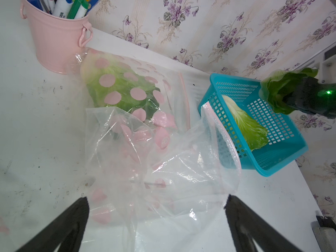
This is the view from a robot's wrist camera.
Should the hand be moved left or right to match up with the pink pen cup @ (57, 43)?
Left.
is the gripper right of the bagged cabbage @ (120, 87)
Yep.
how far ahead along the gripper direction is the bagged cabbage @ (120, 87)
161 millimetres.
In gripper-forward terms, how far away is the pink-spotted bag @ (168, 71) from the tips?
434 millimetres.
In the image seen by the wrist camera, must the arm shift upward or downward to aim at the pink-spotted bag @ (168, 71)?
Up.
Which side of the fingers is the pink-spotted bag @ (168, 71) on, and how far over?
35 millimetres right.
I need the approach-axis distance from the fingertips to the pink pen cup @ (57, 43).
216 millimetres.
